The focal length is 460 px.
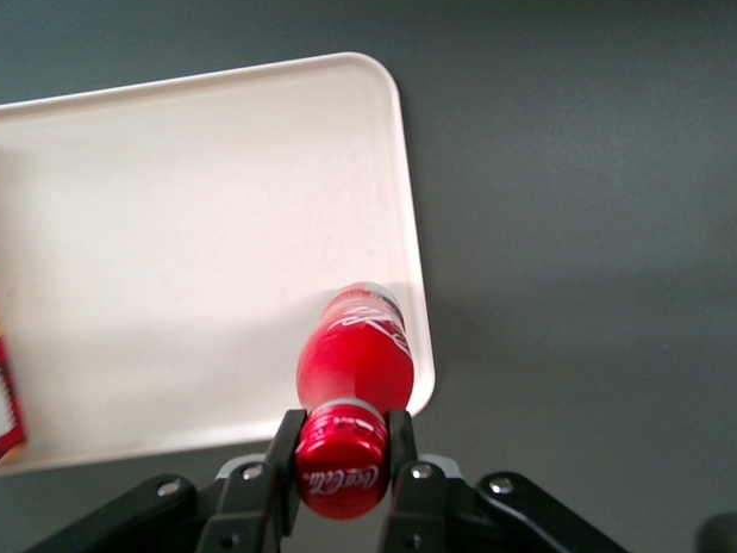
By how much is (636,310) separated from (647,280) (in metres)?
0.02

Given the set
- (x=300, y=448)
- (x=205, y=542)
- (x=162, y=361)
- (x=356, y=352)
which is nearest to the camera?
(x=205, y=542)

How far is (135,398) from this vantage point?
348 mm

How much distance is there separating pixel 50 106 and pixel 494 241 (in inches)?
13.09

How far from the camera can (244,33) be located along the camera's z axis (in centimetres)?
32.0

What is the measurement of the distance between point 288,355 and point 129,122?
0.20 meters

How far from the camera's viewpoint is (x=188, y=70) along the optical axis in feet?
1.06

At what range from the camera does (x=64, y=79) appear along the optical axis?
0.32 m

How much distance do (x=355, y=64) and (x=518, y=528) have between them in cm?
30.8

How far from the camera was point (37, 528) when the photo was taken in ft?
1.19

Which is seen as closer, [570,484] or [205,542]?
[205,542]

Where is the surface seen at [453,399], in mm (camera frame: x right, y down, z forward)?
(65, 96, 355)

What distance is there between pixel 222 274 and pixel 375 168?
5.37 inches

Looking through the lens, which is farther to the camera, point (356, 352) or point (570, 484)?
point (570, 484)

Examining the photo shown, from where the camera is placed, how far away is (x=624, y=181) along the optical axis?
0.34 meters

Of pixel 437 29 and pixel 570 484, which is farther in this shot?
pixel 570 484

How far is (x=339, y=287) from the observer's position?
1.118ft

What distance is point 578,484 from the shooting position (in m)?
0.36

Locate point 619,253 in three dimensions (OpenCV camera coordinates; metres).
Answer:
(0.189, -0.017, 0.342)

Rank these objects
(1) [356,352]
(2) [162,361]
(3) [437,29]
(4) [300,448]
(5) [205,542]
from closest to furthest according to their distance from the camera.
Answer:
(5) [205,542], (4) [300,448], (1) [356,352], (3) [437,29], (2) [162,361]

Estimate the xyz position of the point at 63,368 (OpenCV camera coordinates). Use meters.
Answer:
(-0.230, 0.070, 0.345)

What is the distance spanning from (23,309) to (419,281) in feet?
0.97

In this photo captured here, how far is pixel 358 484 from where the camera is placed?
4.91 inches
